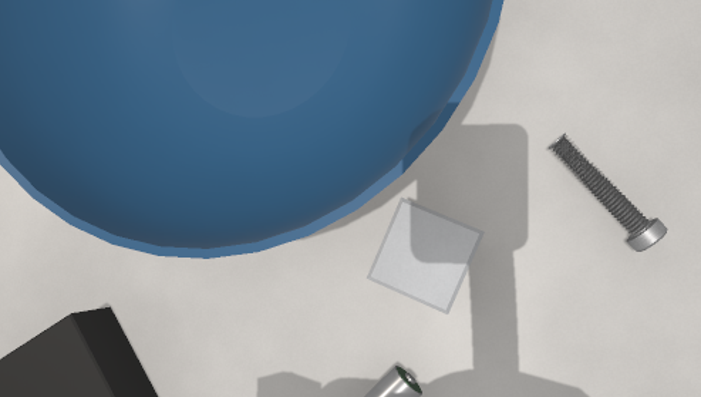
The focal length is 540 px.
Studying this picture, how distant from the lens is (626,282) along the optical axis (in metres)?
0.191

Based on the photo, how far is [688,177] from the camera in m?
0.191

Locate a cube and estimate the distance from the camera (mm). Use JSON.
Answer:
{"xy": [425, 255], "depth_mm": 176}

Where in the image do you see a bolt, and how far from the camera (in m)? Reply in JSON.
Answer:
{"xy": [612, 197], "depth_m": 0.186}

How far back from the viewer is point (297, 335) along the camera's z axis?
0.212 meters

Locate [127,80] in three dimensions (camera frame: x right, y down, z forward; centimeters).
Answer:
(-9.1, -4.7, 22.6)

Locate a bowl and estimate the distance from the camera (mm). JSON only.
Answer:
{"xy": [215, 60], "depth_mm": 225}

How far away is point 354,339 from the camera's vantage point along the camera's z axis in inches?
8.17

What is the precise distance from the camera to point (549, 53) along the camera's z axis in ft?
0.670

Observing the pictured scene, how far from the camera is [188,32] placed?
0.229 meters

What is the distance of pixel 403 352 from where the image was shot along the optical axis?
203 mm

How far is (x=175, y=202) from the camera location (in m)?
0.200
